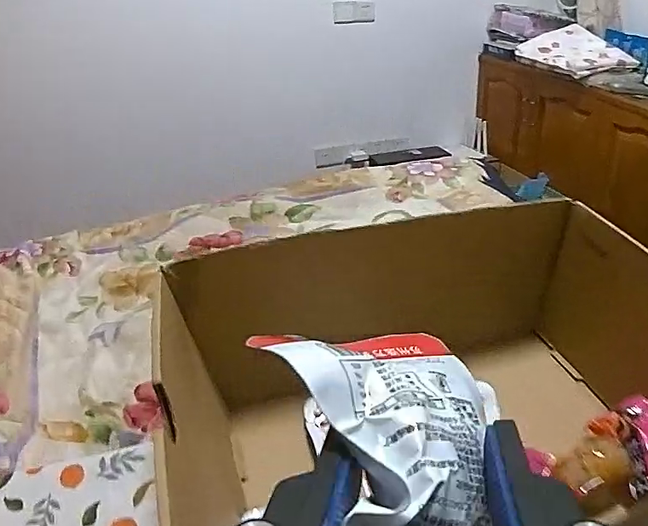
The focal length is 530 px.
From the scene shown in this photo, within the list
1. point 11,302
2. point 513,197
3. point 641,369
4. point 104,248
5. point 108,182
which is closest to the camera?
point 641,369

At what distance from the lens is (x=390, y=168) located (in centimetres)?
146.5

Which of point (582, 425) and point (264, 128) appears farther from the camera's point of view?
point (264, 128)

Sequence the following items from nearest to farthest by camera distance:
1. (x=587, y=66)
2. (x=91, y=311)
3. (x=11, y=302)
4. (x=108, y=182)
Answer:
1. (x=11, y=302)
2. (x=91, y=311)
3. (x=587, y=66)
4. (x=108, y=182)

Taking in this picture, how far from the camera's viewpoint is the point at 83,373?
2.664 feet

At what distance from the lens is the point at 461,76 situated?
2162 mm

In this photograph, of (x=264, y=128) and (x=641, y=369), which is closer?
(x=641, y=369)

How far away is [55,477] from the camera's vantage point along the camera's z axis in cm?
31.9

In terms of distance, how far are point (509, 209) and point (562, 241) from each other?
60 mm

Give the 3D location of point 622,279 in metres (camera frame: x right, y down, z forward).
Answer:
(0.202, 0.009, 0.316)

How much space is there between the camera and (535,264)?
38.2 cm

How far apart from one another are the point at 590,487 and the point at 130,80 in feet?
6.27

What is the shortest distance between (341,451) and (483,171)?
1.44 m

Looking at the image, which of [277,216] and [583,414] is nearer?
[583,414]

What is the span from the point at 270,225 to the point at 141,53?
992 millimetres

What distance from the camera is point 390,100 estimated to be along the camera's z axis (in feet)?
6.97

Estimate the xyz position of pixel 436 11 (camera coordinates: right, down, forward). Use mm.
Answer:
(424, -1057, 1975)

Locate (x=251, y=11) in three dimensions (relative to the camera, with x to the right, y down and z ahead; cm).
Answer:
(-30.1, -92.4, 177.5)

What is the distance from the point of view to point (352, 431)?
11.0 centimetres

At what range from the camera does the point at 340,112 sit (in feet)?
6.85

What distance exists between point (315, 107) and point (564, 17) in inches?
42.97

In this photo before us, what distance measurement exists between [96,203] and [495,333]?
1866 mm

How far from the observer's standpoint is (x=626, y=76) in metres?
1.53
